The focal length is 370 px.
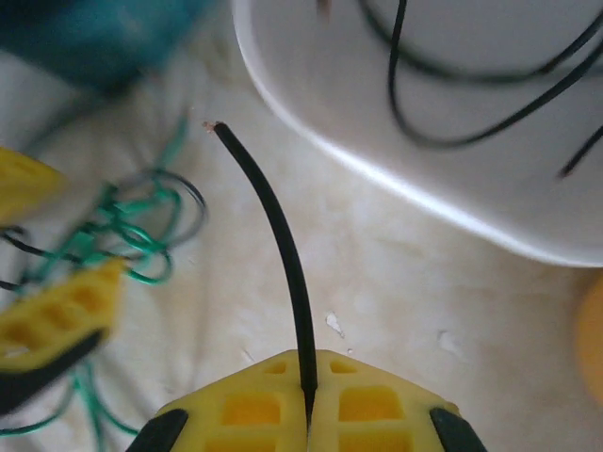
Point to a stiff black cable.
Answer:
(274,216)

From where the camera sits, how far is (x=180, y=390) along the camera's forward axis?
0.174 metres

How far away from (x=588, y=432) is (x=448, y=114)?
152 mm

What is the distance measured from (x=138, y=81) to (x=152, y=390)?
14.9 cm

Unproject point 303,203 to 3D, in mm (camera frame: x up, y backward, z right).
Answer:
(12, -175, 1)

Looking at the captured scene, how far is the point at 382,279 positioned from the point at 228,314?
0.074 metres

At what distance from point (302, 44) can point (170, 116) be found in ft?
0.242

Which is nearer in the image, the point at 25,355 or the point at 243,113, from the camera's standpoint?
the point at 25,355

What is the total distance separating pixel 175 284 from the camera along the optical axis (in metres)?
0.177

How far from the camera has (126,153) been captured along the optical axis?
0.601 ft

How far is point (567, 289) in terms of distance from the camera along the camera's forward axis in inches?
6.40

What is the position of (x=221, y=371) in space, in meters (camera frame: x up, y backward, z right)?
(-0.066, -0.173, -0.037)

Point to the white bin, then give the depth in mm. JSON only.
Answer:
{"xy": [377, 141], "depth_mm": 172}

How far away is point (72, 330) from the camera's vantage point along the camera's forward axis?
0.115 m

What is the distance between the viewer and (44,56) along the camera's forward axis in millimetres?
129

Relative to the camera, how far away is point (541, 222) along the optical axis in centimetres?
16.4

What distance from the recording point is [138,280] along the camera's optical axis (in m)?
0.179

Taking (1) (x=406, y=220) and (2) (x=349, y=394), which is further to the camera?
(1) (x=406, y=220)
